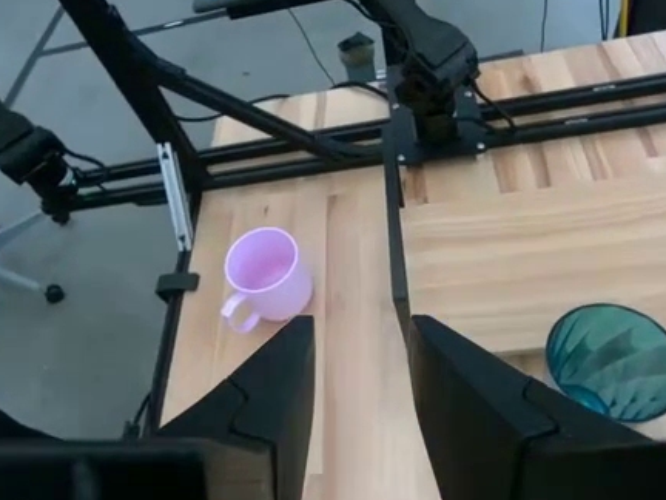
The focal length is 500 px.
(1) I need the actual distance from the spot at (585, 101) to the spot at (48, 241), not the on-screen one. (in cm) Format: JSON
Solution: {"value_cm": 194.1}
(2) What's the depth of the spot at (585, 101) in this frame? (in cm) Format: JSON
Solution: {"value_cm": 70.2}
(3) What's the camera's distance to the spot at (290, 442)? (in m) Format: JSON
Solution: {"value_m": 0.069}
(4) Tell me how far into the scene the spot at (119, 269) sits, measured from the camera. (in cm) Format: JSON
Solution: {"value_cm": 179.3}
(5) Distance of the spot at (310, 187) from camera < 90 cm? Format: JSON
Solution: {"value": true}
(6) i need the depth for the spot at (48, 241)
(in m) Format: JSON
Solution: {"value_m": 1.950}
